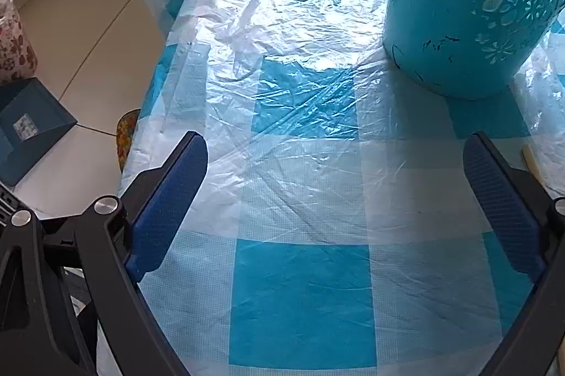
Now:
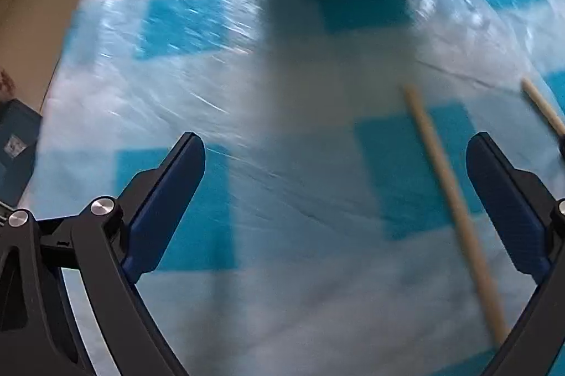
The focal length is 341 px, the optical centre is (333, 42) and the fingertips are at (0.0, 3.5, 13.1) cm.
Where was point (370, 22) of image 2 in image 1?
[492, 130]
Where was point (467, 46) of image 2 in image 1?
out of view
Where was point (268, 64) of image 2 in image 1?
[403, 164]
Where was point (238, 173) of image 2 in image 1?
[378, 277]
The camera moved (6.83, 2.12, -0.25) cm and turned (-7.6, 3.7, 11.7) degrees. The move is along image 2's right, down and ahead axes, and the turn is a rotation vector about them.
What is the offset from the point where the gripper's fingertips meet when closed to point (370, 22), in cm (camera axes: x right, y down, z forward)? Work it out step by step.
In image 1: (492, 130)
Lens distortion: too large to triangulate
Estimated depth ≈ 19.5 cm
Right of the camera = (x - centre x) * depth / focal length = (370 - 333) * 19.5 / 341 = 2.1 cm
Down from the camera = (y - centre y) * depth / focal length = (22 - 42) * 19.5 / 341 = -1.1 cm
Offset = (right, down, depth) - fingertips = (2.1, -1.1, 19.5) - (0.0, 3.5, 13.1) = (2.1, -4.6, 6.4) cm
Would the fingertips close on that exact spot? no
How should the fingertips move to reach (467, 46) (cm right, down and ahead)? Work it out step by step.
In image 1: out of view, so can't triangulate
Estimated depth ≈ 18.5 cm
Right of the camera ≈ 7.7 cm
Down from the camera ≈ 0.2 cm
Offset = (right, down, depth) - fingertips = (7.7, 0.2, 18.5) - (0.0, 3.5, 13.1) = (7.7, -3.3, 5.4) cm
Would the fingertips close on that exact spot? no
